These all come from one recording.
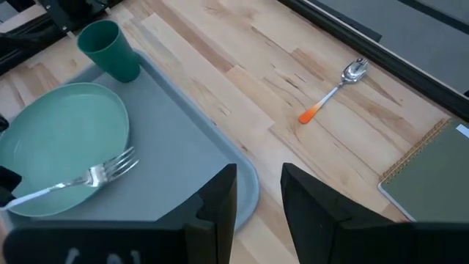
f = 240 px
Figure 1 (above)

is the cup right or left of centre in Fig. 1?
left

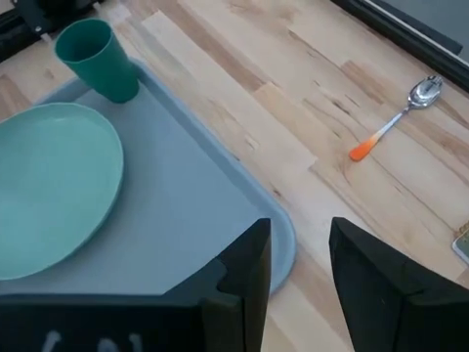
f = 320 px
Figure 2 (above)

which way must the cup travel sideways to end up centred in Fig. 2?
right

